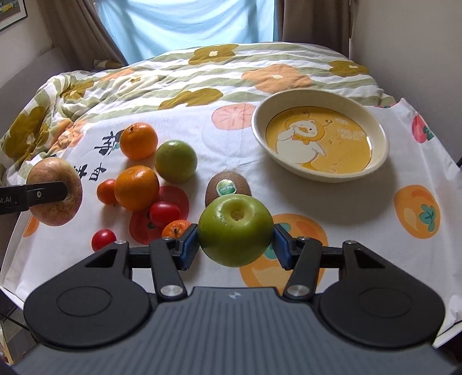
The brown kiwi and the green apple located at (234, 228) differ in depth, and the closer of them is the green apple.
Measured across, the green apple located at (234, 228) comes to 0.043 metres.
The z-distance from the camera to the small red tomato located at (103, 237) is 0.205 metres.
